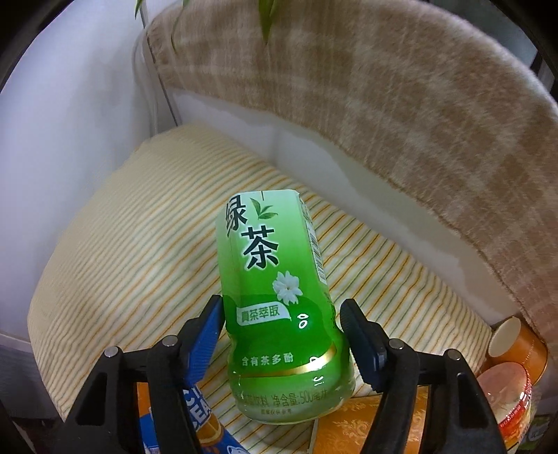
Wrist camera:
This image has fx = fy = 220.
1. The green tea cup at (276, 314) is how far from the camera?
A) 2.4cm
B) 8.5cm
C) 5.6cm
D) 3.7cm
B
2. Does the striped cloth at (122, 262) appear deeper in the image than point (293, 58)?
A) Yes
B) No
A
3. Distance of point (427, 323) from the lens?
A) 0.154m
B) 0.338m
A
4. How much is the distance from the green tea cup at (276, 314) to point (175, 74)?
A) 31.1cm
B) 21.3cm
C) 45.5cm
A
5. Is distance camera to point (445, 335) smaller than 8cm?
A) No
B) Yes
A
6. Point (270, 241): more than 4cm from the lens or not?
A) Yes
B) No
A
